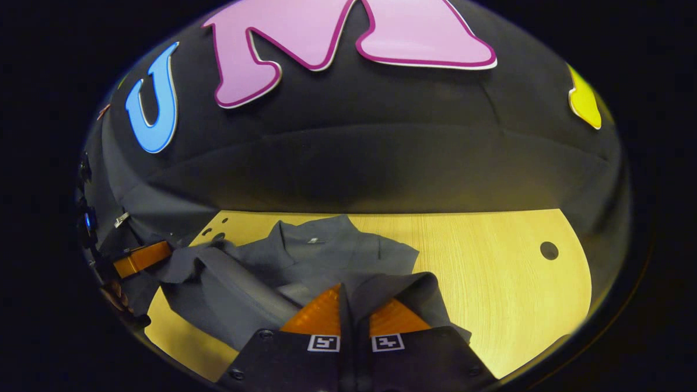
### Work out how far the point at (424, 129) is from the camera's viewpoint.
The distance from the camera to the point at (424, 129) is 212 mm.

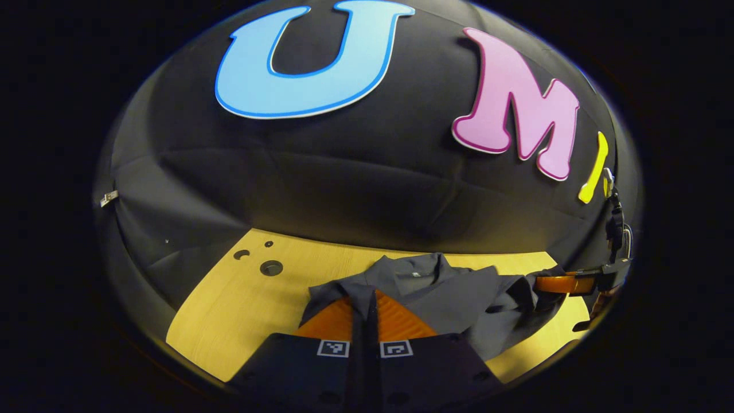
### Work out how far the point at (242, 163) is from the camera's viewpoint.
The distance from the camera to the point at (242, 163) is 285 mm.

